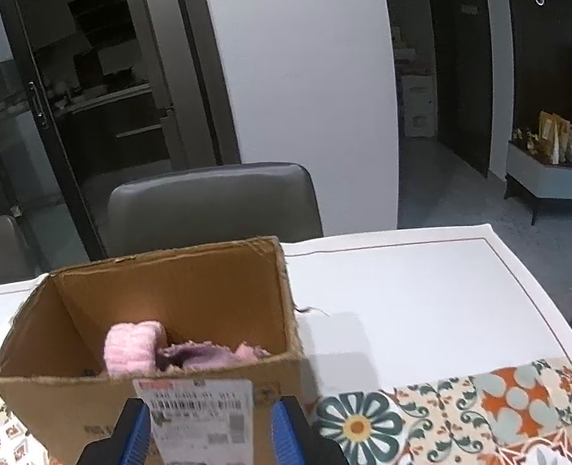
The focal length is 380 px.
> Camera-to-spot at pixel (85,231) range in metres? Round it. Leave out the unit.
1.5
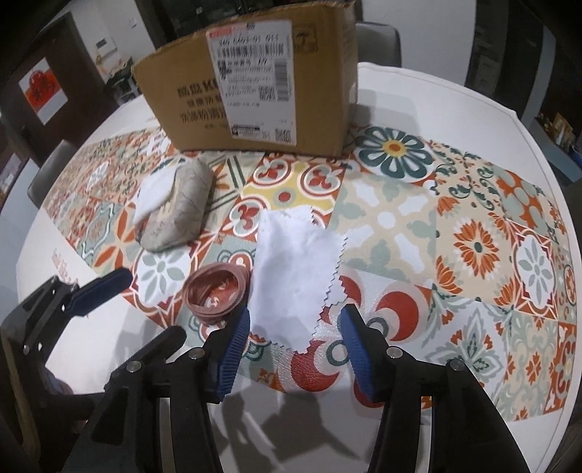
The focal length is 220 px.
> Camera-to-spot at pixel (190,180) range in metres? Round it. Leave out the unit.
0.2
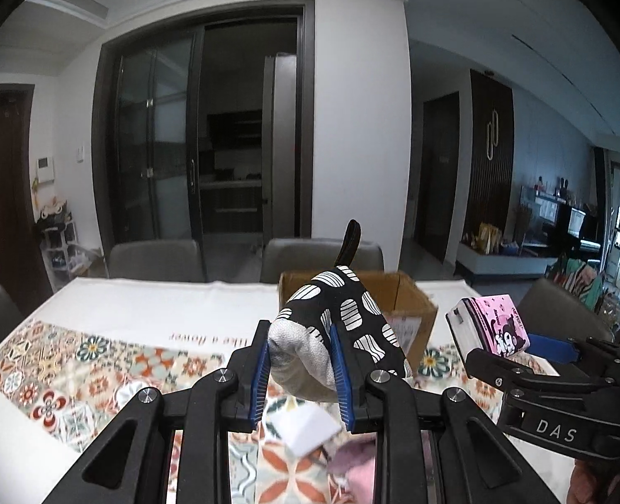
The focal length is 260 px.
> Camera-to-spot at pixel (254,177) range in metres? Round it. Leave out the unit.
3.4
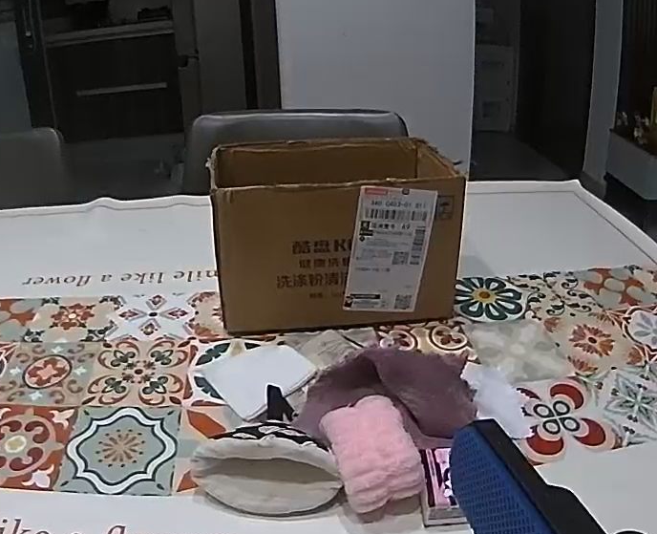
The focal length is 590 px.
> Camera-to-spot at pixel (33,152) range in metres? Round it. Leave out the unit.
0.9
